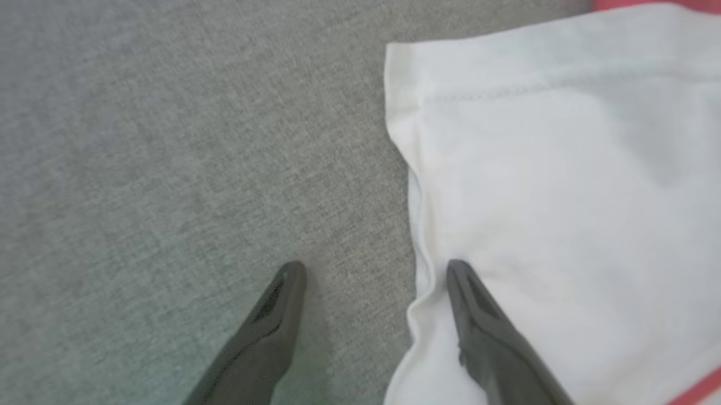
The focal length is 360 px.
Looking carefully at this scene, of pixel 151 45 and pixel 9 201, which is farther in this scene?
pixel 151 45

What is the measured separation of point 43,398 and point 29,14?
0.397 feet

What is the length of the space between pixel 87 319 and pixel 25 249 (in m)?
0.026

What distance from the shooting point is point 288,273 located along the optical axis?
96mm

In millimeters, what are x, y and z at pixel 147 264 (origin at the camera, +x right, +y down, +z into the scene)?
(-59, 17, 100)

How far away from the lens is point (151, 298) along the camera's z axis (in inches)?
3.82

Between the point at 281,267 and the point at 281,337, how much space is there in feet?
0.085

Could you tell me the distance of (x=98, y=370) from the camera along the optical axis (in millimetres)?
90

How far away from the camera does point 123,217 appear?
0.336 feet

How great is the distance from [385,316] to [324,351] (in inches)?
0.77

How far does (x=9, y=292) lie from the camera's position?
0.304ft

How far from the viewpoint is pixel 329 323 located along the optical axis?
3.91 inches

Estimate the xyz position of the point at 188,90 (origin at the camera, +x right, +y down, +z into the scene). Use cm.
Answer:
(-5.3, -3.4, 11.6)

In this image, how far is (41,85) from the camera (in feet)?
0.374

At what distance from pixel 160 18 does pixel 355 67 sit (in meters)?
0.066

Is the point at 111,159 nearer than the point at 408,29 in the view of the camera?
Yes

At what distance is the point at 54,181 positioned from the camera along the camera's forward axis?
0.103 metres

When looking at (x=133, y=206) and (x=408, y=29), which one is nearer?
(x=133, y=206)

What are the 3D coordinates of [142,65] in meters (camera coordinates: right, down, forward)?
(-0.068, -0.042, 0.118)

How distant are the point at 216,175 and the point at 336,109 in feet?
0.139

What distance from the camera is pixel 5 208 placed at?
100mm
